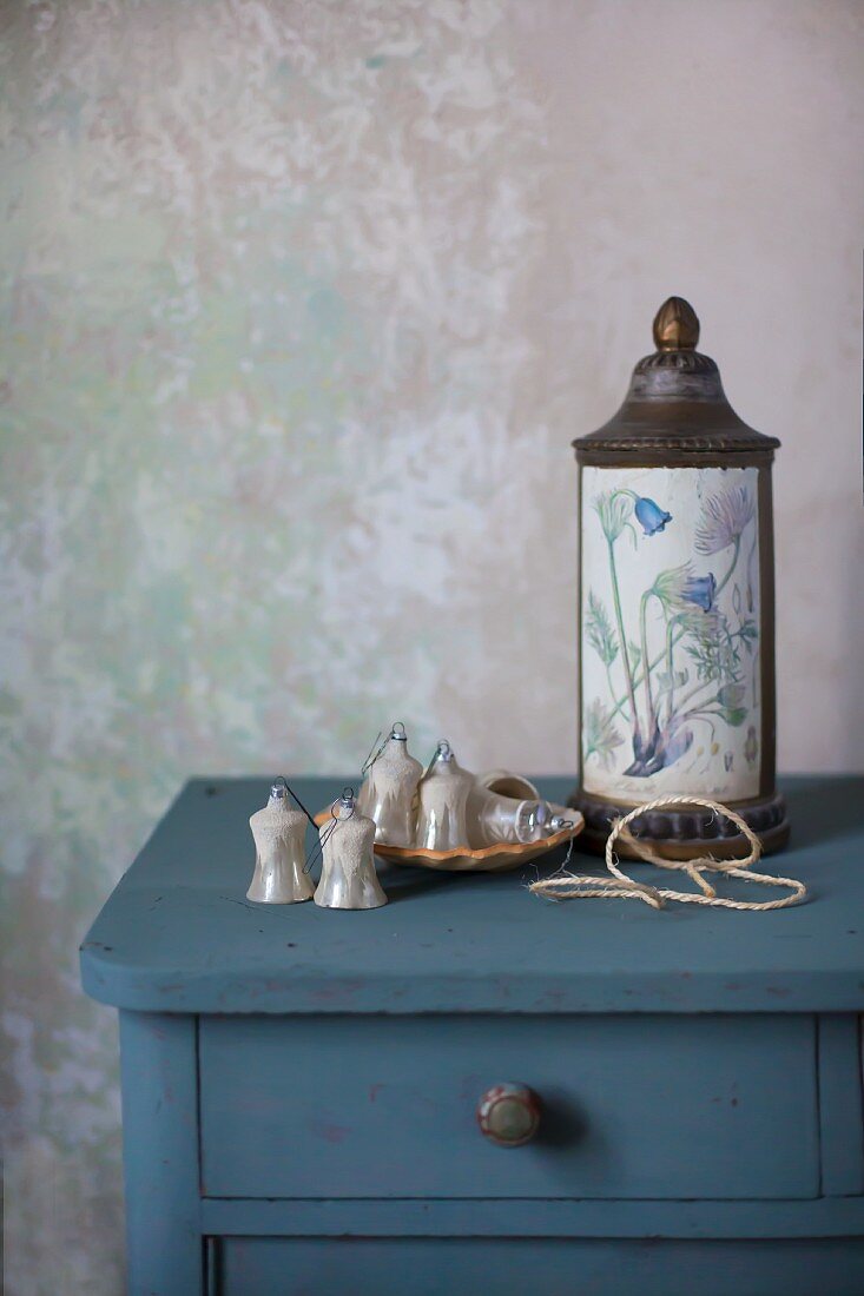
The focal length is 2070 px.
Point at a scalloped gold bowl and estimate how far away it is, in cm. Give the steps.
Pixel: (474, 858)
Endpoints: (318, 825), (582, 827)
Size in the image = √((582 − 318)² + (827 − 825)²) = 264 px
Real size ≈ 13.7 cm
Distance from the camera = focal length × real size / size in the image = 2070 × 13.7 / 264 = 107.4 cm
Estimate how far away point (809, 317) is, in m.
1.327
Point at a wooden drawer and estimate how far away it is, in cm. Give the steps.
Pixel: (578, 1077)
Endpoints: (204, 1109), (816, 1109)
Size in the image = 816 − 204 = 612 px
Real size ≈ 28.9 cm
Distance from the camera = focal length × real size / size in the image = 2070 × 28.9 / 612 = 97.8 cm
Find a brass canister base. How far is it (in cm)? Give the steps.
Pixel: (684, 827)
Endpoints: (585, 825), (787, 830)
Size in the image = √((787 − 585)² + (830 − 825)²) = 202 px
Real size ≈ 10.8 cm
Distance from the camera = focal length × real size / size in the image = 2070 × 10.8 / 202 = 110.7 cm
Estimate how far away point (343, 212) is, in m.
1.322
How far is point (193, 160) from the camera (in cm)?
132.1
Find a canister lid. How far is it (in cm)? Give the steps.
Pixel: (674, 398)
Endpoints: (661, 450), (696, 312)
Size in the image = √((696 − 661)² + (450 − 312)²) = 142 px
Real size ≈ 7.6 cm
Distance from the camera = focal length × real size / size in the image = 2070 × 7.6 / 142 = 110.8 cm
